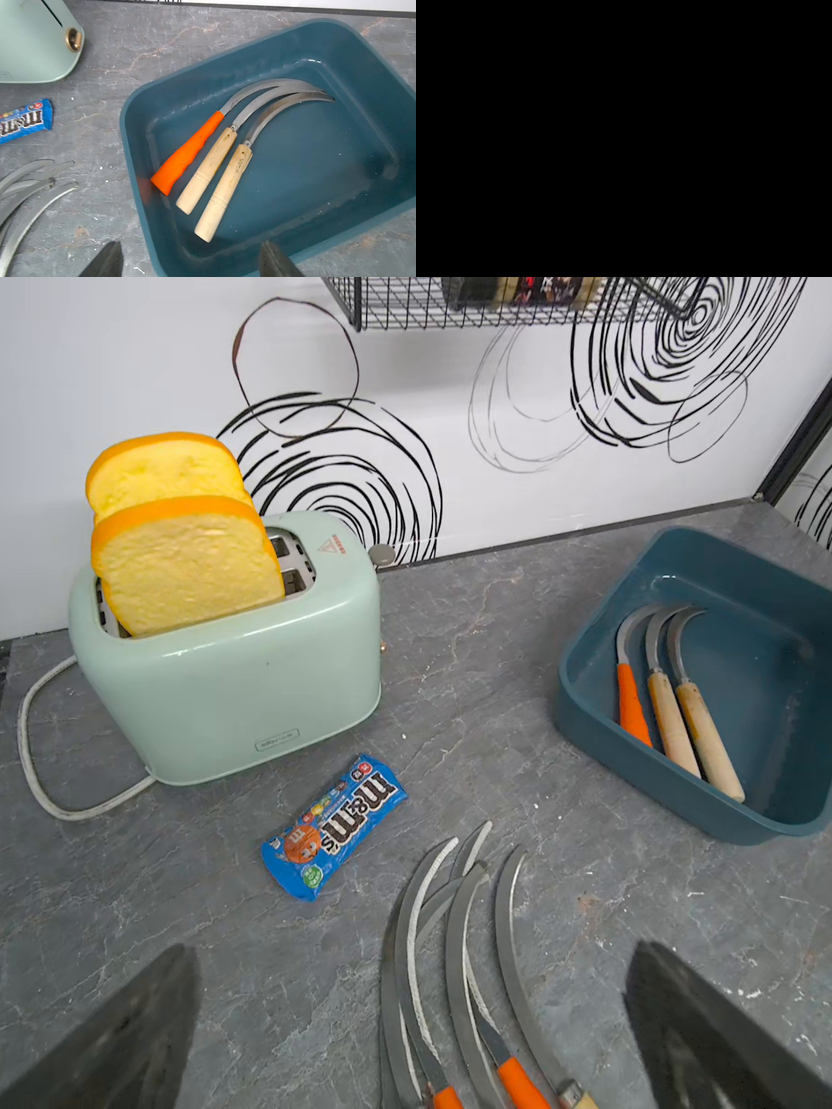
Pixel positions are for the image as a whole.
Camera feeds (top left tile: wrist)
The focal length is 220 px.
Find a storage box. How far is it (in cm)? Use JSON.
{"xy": [324, 177], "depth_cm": 29.9}
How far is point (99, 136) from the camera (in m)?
0.36
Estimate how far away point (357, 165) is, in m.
0.30
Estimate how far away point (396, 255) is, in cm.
26.3
